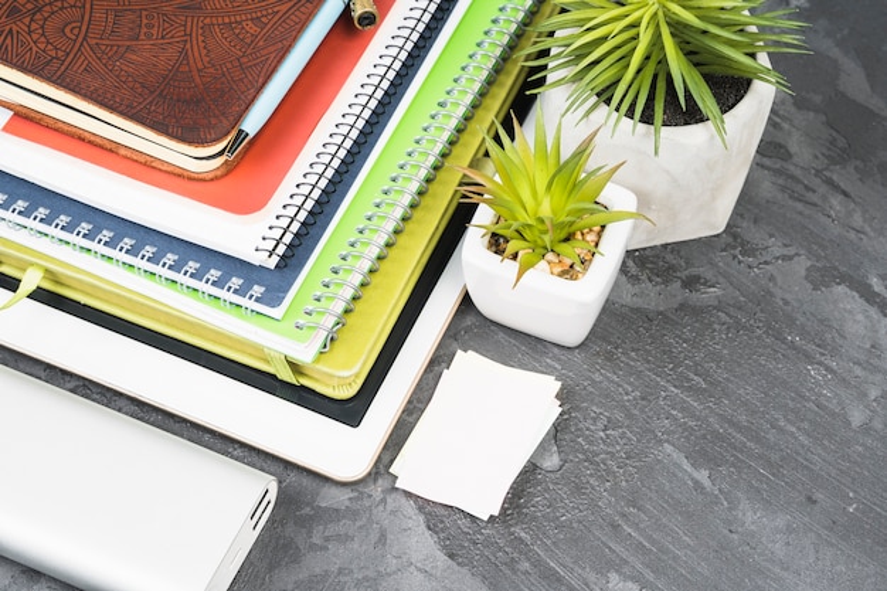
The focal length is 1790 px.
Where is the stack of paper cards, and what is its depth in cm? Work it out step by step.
Location: (476, 434)
Opposite edges: (422, 496), (530, 372)
Apparent span = sqrt((530 - 422)**2 + (496 - 372)**2) = 164 px
Physical span ~ 7.1 cm
Depth = focal length * physical span / apparent span = 1790 * 7.1 / 164 = 77.5 cm
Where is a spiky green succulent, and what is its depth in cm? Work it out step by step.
Location: (541, 194)
Opposite edges: (486, 149), (595, 248)
Apparent span = sqrt((595 - 486)**2 + (248 - 149)**2) = 147 px
Physical span ~ 6.1 cm
Depth = focal length * physical span / apparent span = 1790 * 6.1 / 147 = 74.3 cm
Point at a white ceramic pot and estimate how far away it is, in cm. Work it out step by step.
Location: (678, 167)
Opposite edges: (527, 125), (746, 170)
Apparent span = sqrt((746 - 527)**2 + (170 - 125)**2) = 224 px
Physical span ~ 9.6 cm
Depth = focal length * physical span / apparent span = 1790 * 9.6 / 224 = 76.7 cm
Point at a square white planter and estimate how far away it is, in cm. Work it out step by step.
Location: (541, 288)
Opposite edges: (472, 301), (624, 255)
Apparent span = sqrt((624 - 472)**2 + (301 - 255)**2) = 159 px
Physical span ~ 6.7 cm
Depth = focal length * physical span / apparent span = 1790 * 6.7 / 159 = 75.4 cm
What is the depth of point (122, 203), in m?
0.76
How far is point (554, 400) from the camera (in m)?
0.78
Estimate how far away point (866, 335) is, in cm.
78.7
